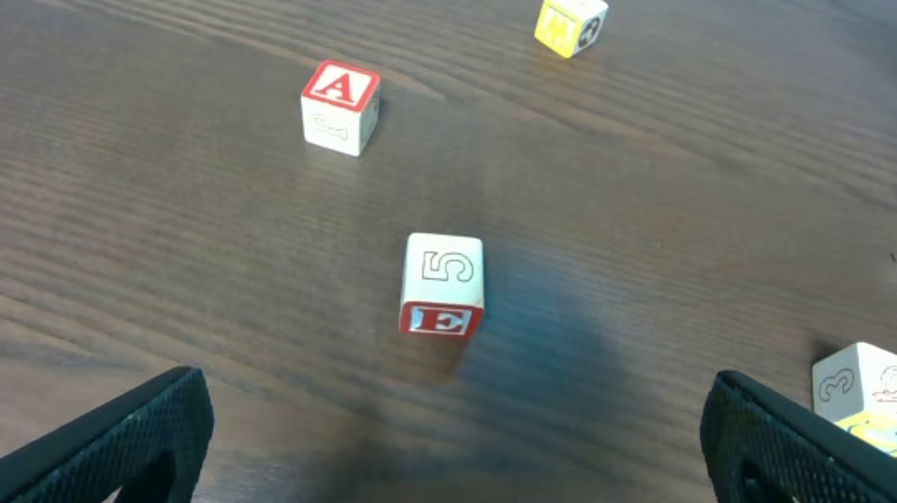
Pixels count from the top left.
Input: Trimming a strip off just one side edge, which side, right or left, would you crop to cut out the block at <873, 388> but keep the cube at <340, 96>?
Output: right
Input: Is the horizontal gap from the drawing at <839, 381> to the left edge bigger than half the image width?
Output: yes
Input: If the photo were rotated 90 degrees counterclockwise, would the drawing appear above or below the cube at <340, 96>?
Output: above
